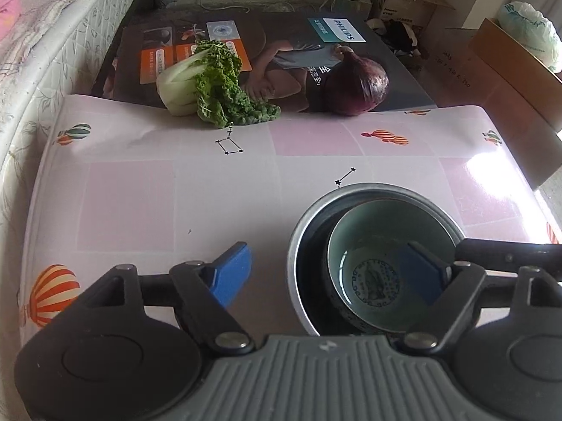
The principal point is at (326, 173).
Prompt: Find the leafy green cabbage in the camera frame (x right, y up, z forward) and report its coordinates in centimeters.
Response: (-14.4, 10.7, 36.5)

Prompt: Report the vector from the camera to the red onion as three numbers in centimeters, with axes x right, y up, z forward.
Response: (4.5, 12.1, 43.2)

